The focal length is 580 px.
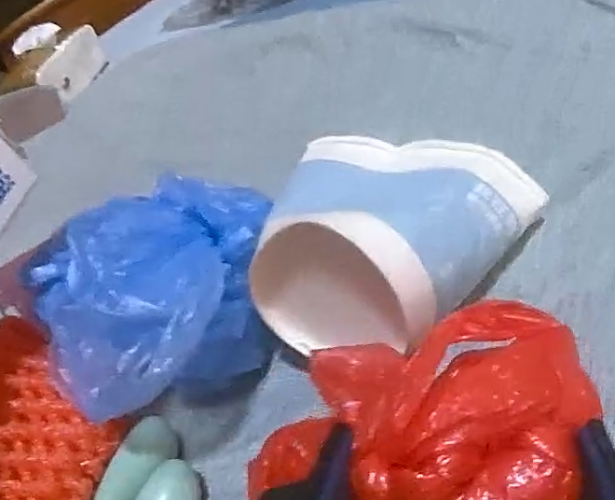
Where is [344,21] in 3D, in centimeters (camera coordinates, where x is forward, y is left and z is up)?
(35.7, -1.8, 14.9)

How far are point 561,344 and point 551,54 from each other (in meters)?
0.203

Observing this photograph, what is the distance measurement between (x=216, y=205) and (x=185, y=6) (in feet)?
1.992

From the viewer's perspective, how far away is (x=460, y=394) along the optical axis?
0.103 metres

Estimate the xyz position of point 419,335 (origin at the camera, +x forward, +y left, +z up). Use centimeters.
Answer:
(14.3, -2.8, -2.2)

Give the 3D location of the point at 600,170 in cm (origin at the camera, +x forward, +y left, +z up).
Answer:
(19.3, -10.8, 3.2)

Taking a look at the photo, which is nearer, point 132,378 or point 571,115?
point 132,378

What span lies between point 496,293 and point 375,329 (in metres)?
0.045

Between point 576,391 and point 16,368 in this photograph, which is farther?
point 16,368

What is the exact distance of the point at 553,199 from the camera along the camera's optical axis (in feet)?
0.628

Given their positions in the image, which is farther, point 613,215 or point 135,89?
point 135,89

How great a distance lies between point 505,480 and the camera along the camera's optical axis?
0.095 m

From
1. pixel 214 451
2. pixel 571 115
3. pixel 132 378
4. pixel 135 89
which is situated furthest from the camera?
pixel 135 89

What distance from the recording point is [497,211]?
163mm

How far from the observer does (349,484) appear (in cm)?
10.4

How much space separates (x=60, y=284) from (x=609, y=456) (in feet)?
0.530

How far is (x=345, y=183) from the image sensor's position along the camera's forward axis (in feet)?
0.562

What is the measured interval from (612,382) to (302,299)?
0.088m

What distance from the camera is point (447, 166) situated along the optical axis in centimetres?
17.1

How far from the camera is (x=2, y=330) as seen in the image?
0.599 ft

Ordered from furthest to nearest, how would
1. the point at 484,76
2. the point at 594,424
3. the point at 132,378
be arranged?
the point at 484,76, the point at 132,378, the point at 594,424

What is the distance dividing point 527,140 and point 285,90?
6.47 inches

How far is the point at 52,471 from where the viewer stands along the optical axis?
0.493ft
